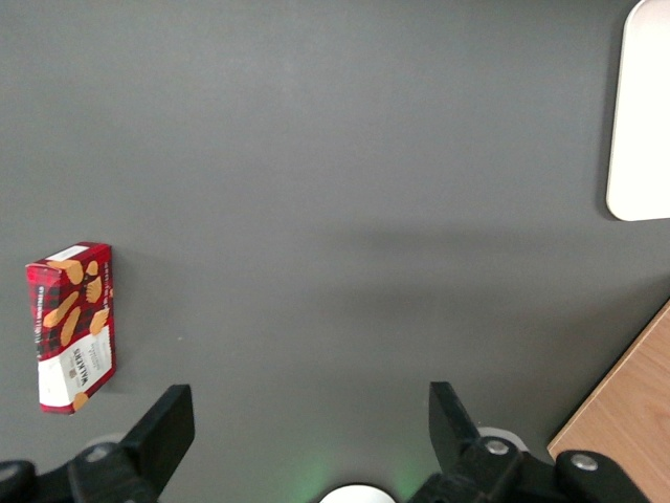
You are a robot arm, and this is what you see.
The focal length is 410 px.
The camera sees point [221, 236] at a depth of fifty-six centimetres.
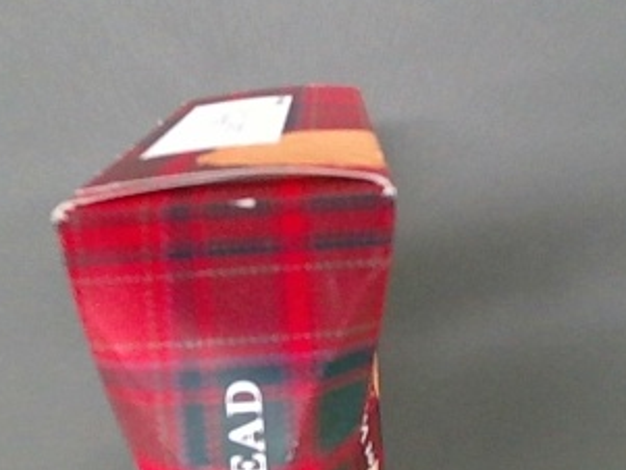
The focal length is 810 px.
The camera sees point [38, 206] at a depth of twenty-eight centimetres.
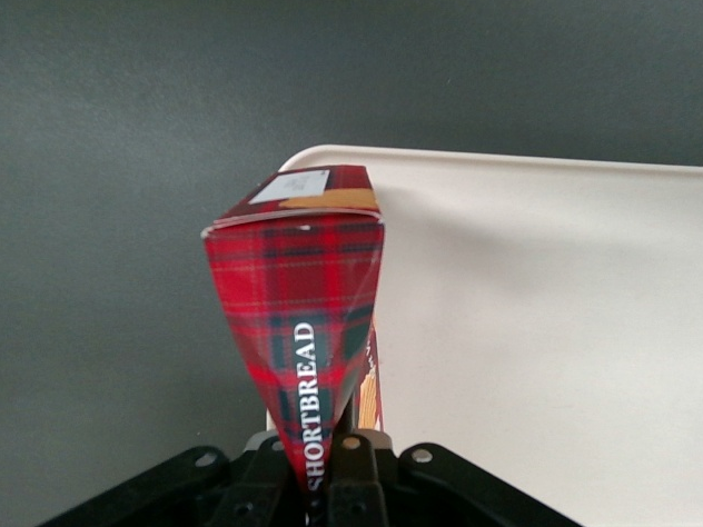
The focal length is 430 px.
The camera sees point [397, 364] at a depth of twenty-seven centimetres.
